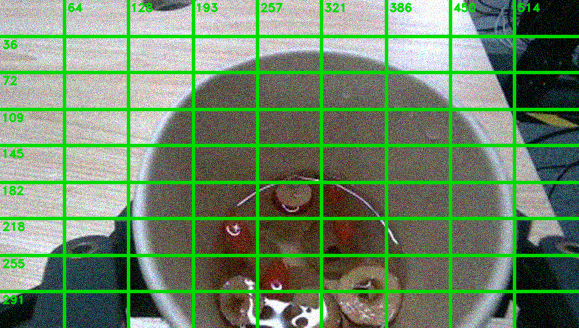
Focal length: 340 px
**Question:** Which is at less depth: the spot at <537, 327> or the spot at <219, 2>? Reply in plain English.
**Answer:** The spot at <537, 327>, by the look of it.

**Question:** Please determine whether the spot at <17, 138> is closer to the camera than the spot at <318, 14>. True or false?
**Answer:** True.

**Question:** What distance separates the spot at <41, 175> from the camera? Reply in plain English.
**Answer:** I'd estimate 16.5 cm.

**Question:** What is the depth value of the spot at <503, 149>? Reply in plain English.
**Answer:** 18.1 cm from the camera.

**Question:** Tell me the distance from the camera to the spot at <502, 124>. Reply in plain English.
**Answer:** Roughly 19.2 cm from the viewpoint.

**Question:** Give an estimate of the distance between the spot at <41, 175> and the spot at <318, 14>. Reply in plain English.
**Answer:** The distance is about 22.2 cm.

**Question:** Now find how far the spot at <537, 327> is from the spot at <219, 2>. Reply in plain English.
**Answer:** Estimated: 29.6 cm.

